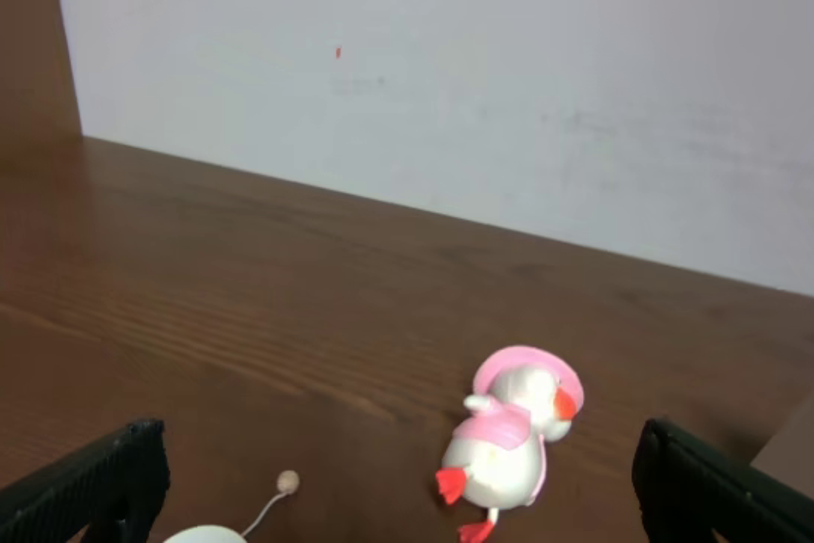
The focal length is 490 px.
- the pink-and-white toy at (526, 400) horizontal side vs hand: Right.
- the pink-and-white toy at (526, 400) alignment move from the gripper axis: Right 7.9 cm; down 12.3 cm.
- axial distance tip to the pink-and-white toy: 15.6 cm.
